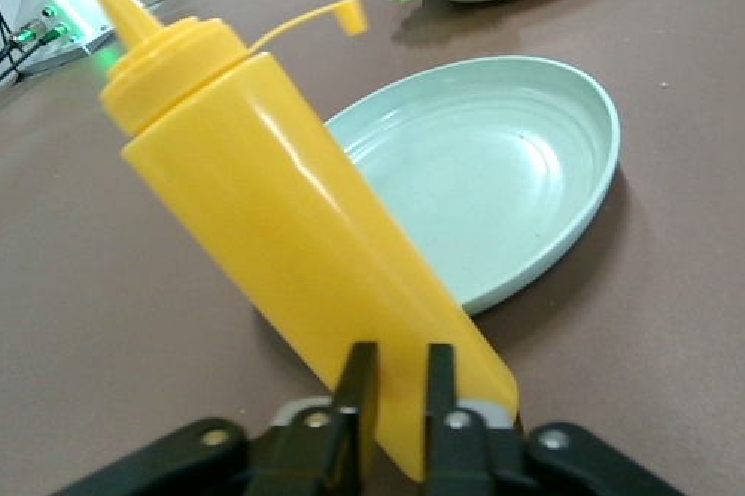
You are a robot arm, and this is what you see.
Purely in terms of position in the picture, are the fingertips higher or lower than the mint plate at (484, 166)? The fingertips are lower in the picture.
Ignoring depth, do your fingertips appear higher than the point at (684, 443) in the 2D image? Yes.
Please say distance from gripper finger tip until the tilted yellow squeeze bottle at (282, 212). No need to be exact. The tilted yellow squeeze bottle at (282, 212) is 0.06 meters away.
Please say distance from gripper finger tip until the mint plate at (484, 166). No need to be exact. The mint plate at (484, 166) is 0.16 meters away.
